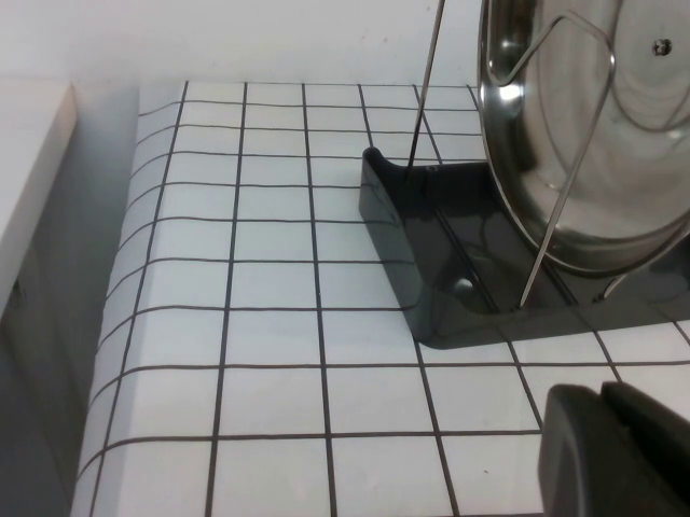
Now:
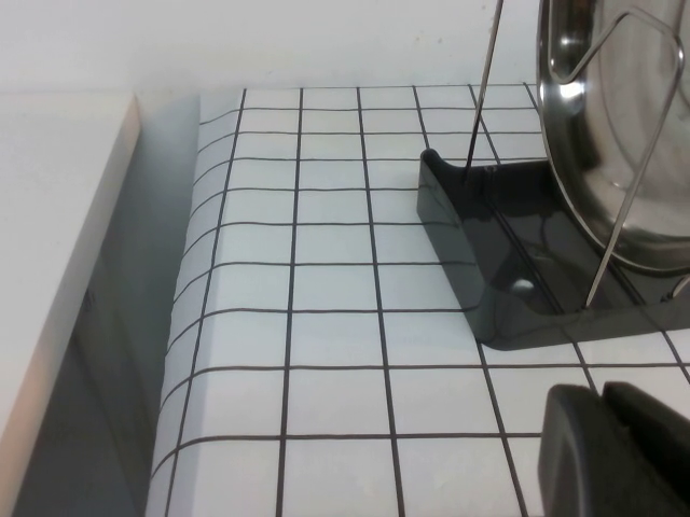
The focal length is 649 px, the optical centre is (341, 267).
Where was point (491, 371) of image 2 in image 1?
[427, 369]
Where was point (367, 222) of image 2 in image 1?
[308, 219]
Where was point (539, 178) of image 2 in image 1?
[479, 179]
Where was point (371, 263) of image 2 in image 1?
[311, 261]
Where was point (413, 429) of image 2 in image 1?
[349, 428]
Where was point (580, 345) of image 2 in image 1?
[514, 344]
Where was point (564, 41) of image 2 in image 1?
[504, 44]
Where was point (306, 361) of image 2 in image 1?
[242, 360]
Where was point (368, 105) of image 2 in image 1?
[313, 101]
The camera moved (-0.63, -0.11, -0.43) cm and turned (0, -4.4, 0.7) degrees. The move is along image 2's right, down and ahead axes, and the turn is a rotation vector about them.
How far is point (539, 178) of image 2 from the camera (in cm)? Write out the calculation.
In image 1: (479, 179)
Lens distortion: small
With the camera's turn undone = (479, 179) rotated by (0, 4.4, -0.7) degrees = (531, 175)
Shift in x = 531 - 539 = -8 px, too small to triangulate
Depth by eye ~ 46.1 cm
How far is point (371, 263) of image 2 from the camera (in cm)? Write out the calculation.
In image 1: (311, 261)
Lens distortion: small
With the camera's turn undone = (311, 261) rotated by (0, 4.4, -0.7) degrees = (361, 261)
Shift in x = 361 - 371 = -10 px
Pixels from centre = 361 - 341 = 20 px
Depth = (focal length * move right - pixels from centre * move ahead) / shift = (649 * (-0.63) - 20 * (-0.43)) / (-10) = (-408.87 - (-8.6)) / (-10) = -400.27 / (-10) = 40.0 cm
